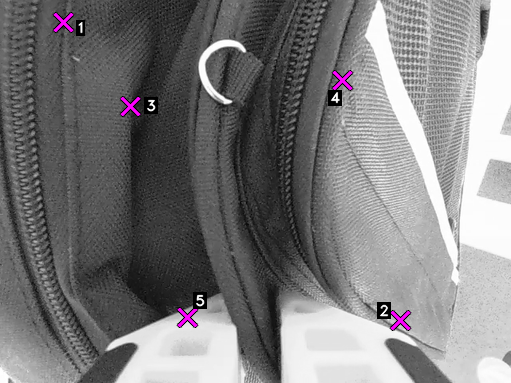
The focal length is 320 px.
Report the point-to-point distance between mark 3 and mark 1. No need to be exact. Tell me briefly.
Looks like 23 mm.

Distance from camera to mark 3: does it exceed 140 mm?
Nope

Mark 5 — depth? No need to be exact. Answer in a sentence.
That's 74 mm.

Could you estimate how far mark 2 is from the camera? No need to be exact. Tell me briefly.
Somewhere near 130 mm.

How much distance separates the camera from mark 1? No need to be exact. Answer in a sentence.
I'd say 69 mm.

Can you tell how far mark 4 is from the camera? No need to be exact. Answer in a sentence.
The camera is 69 mm from mark 4.

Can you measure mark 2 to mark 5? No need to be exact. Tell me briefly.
98 mm or so.

